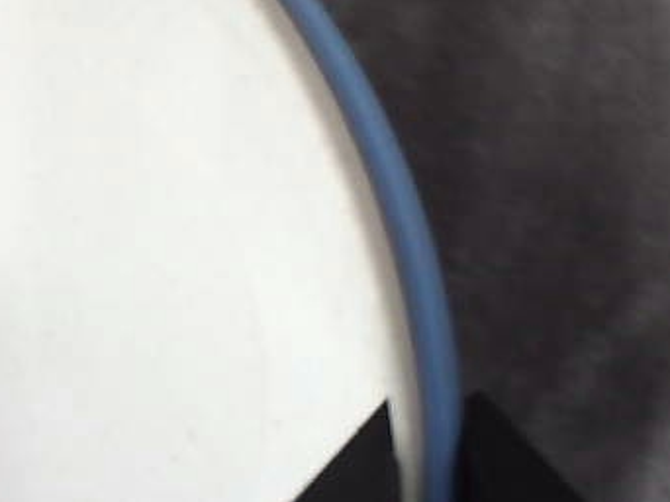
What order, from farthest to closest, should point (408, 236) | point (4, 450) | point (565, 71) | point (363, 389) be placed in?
point (4, 450)
point (565, 71)
point (363, 389)
point (408, 236)

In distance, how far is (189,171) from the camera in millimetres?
158

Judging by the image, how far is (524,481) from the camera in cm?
9.4

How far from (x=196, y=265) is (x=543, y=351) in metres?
0.064

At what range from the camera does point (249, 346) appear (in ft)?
0.509

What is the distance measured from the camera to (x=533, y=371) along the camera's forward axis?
159 mm

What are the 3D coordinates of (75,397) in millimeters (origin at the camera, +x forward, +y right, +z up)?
(177, -49, -28)

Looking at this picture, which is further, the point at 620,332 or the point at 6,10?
the point at 6,10

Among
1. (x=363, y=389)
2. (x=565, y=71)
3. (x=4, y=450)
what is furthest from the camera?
(x=4, y=450)

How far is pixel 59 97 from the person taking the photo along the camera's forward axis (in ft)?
0.556

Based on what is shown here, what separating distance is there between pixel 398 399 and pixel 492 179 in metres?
0.067

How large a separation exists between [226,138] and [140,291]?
3.4cm

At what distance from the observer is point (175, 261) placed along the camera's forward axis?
161 millimetres

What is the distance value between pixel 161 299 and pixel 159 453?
0.029 metres

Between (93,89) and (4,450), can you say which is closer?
(93,89)

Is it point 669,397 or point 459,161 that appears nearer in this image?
point 669,397

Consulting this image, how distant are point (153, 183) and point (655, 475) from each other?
0.100m

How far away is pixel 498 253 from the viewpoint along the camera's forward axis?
16.6 cm

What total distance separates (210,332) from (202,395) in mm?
11

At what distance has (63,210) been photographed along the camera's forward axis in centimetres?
17.3

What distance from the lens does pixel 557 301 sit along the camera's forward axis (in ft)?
0.518

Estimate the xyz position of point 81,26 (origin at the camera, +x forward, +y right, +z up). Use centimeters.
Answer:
(16.5, -4.5, 4.1)

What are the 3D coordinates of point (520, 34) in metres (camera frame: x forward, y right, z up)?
(0.170, 0.036, 0.043)
